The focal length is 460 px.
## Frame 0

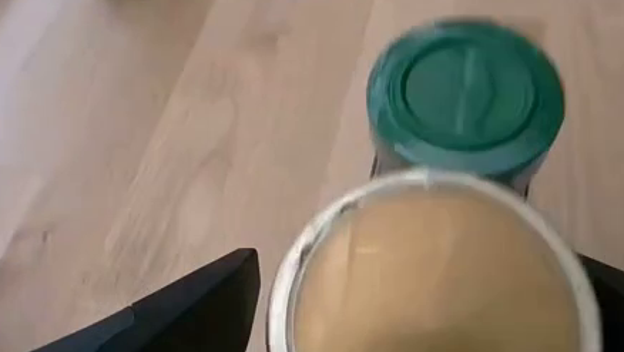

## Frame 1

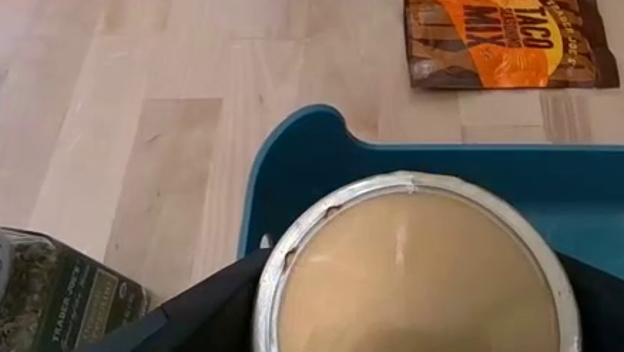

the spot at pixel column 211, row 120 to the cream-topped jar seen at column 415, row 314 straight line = 0.221 m.
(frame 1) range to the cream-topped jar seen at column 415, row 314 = 0.079 m.
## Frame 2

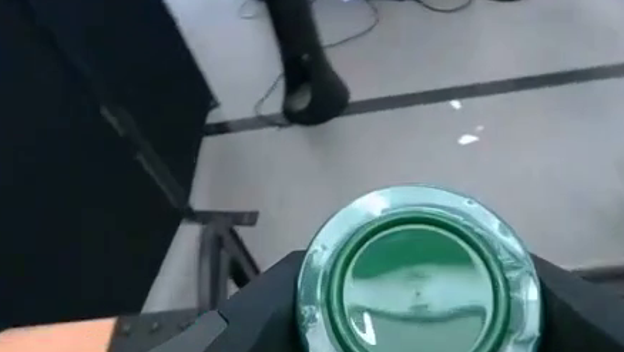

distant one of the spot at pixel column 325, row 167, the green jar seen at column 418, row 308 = The spot at pixel column 325, row 167.
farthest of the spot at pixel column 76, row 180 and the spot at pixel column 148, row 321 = The spot at pixel column 76, row 180.
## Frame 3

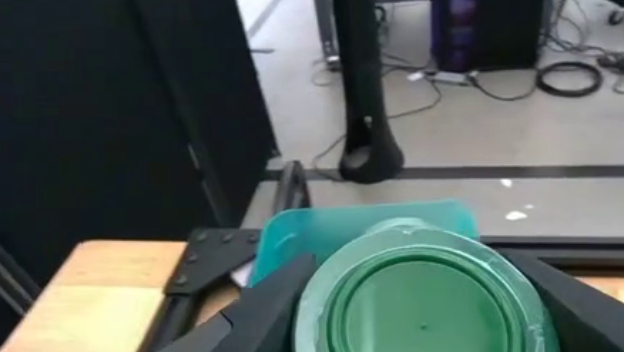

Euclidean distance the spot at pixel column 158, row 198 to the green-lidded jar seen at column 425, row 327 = 1.211 m.
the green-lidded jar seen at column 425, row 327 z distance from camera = 0.075 m.
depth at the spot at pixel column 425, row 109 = 2.046 m.
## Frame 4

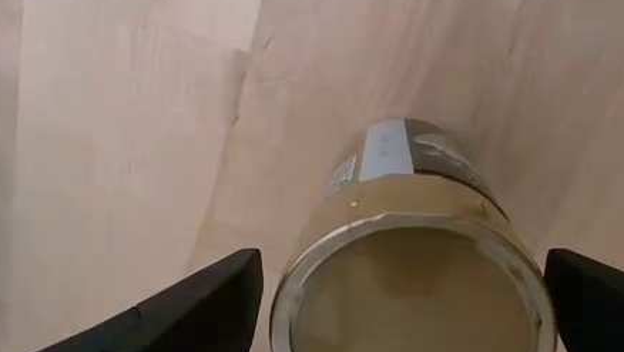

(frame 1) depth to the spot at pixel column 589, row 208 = 0.214 m.
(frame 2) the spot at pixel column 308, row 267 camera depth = 0.080 m.
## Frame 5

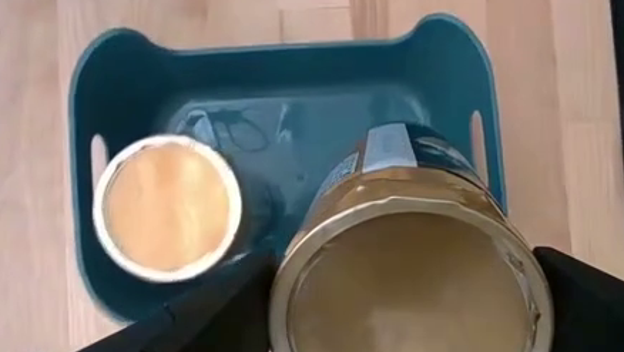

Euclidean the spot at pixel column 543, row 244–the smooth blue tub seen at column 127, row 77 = 0.273 m.
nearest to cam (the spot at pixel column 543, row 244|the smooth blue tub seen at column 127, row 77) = The smooth blue tub seen at column 127, row 77.
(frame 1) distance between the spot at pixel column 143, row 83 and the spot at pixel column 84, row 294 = 0.153 m.
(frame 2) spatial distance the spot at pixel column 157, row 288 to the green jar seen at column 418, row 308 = 1.385 m.
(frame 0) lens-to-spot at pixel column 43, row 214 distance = 0.235 m.
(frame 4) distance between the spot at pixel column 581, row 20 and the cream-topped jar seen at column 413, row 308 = 0.141 m.
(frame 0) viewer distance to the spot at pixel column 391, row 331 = 0.080 m.
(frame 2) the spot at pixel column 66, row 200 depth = 1.065 m.
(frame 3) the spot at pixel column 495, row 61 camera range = 2.197 m.
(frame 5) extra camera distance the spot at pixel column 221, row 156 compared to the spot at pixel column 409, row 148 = 0.073 m.
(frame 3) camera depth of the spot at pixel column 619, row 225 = 1.343 m.
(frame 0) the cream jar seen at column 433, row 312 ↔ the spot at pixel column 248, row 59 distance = 0.208 m.
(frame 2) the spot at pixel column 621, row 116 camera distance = 1.388 m.
